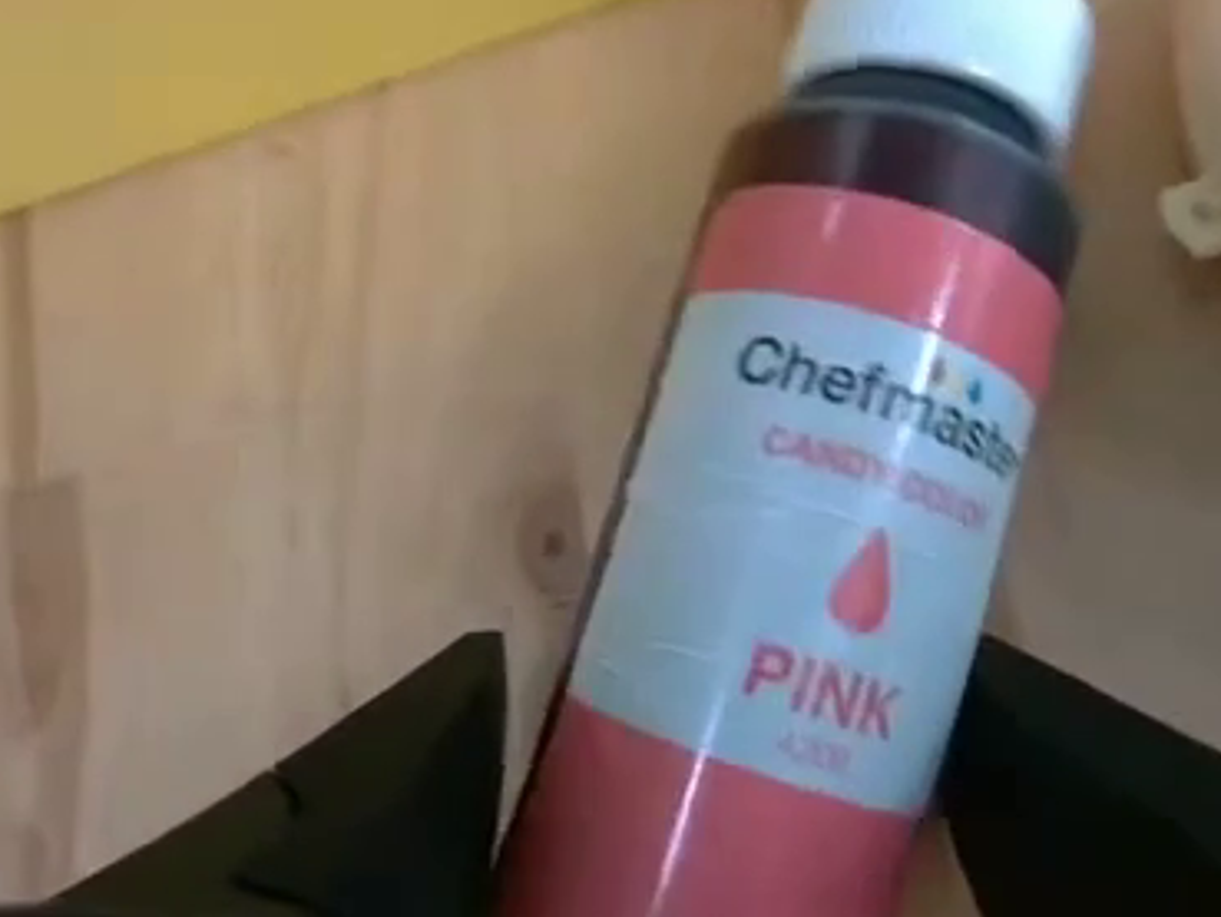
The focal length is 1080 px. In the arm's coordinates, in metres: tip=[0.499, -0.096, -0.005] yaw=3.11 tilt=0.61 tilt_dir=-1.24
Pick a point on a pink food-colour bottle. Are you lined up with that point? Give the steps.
Pink food-colour bottle: pixel (795, 564)
Spot straight below the gripper: (743, 684)
Offset right in the image ~ 0.009 m
Offset up in the image ~ 0.007 m
Image right, in the arm's axes = (cos(yaw), sin(yaw)) = (cos(3.11), sin(3.11)) = (-1.000, 0.032)
Image up, in the arm's axes = (-sin(yaw), cos(yaw)) = (-0.032, -1.000)
Move = offset right * image right + offset up * image up = 0.009 * (-1.000, 0.032) + 0.007 * (-0.032, -1.000) = (-0.009, -0.007) m
New position = tip + move = (0.499, -0.096) + (-0.009, -0.007) = (0.490, -0.103) m
Distance to move = sqrt((-0.009)**2 + (-0.007)**2) = 0.011 m
Lined up (within 0.02 m)? 0.011 < 0.02, so yes
